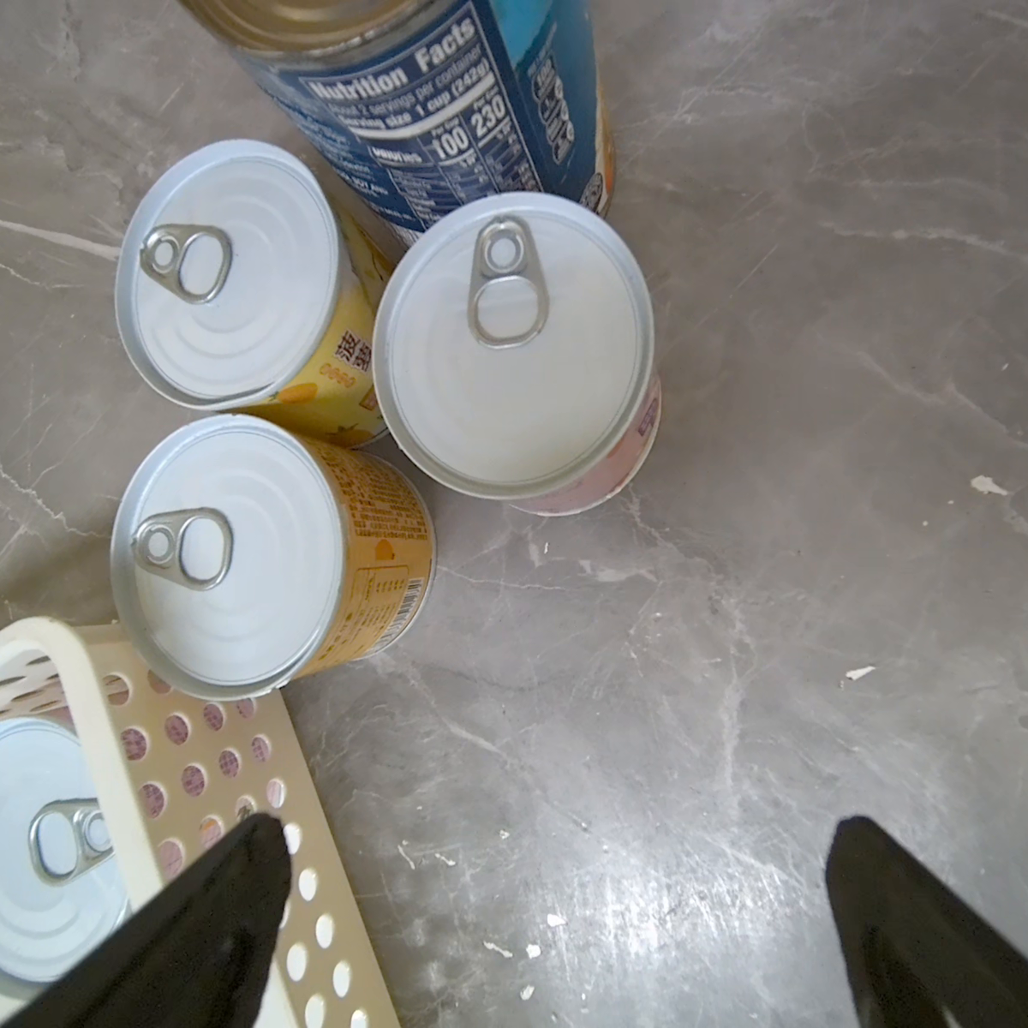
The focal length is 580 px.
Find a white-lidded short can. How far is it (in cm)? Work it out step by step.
Position in the image: (515, 323)
Edges: (497, 195), (531, 510)
Size in pixels = sqrt((531 - 497)**2 + (510 - 195)**2) = 317 px
Actual size ~ 8.0 cm
Depth = focal length * actual size / size in pixels = 580 * 8.0 / 317 = 14.6 cm
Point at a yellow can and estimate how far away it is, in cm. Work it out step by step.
Position in the image: (252, 280)
Edges: (235, 410), (297, 158)
Size in pixels = sqrt((297 - 235)**2 + (410 - 158)**2) = 260 px
Actual size ~ 7.1 cm
Depth = focal length * actual size / size in pixels = 580 * 7.1 / 260 = 15.8 cm
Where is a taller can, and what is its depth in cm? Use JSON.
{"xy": [446, 101], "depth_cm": 12.5}
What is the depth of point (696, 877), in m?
0.194
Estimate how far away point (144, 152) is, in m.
0.258
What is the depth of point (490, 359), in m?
0.156
